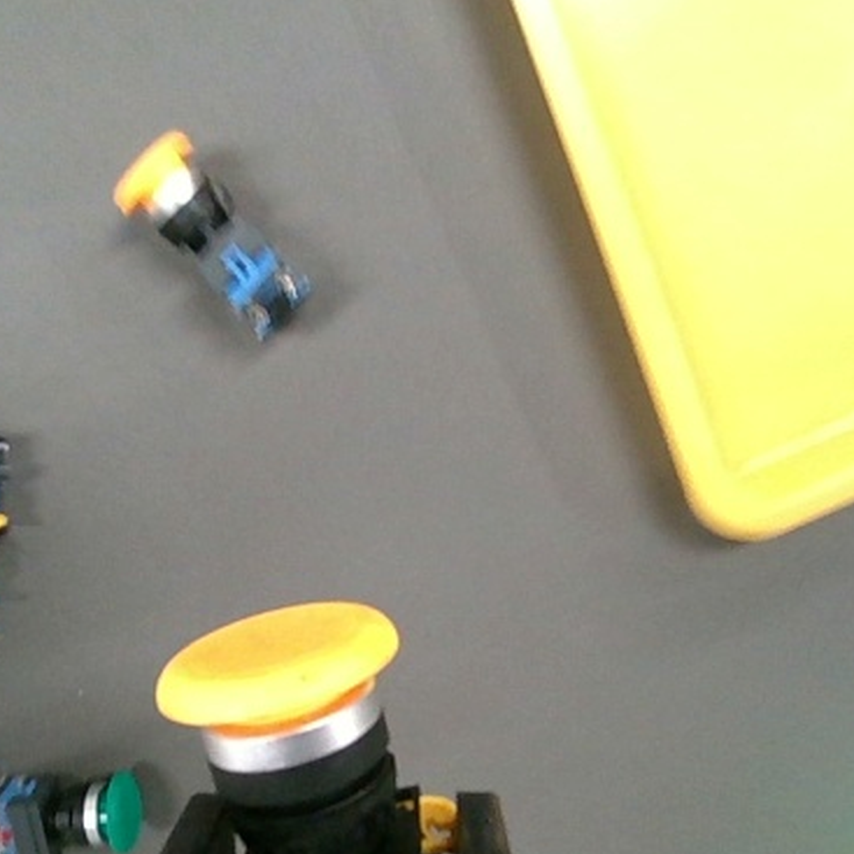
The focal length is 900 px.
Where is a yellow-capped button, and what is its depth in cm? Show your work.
Position in the image: (168, 157)
Endpoints: (117, 202), (187, 137)
Size in pixels = sqrt((187 - 117)**2 + (202 - 137)**2) = 96 px
Physical size ~ 3.7 cm
Distance = focal length * physical size / size in pixels = 900 * 3.7 / 96 = 34.7 cm
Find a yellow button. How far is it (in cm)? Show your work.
Position in the image: (275, 669)
Endpoints: (156, 698), (397, 637)
Size in pixels = sqrt((397 - 156)**2 + (698 - 637)**2) = 249 px
Physical size ~ 3.9 cm
Distance = focal length * physical size / size in pixels = 900 * 3.9 / 249 = 14.1 cm
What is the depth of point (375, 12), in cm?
36.8
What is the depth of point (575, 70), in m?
0.35
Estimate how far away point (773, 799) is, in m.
0.48
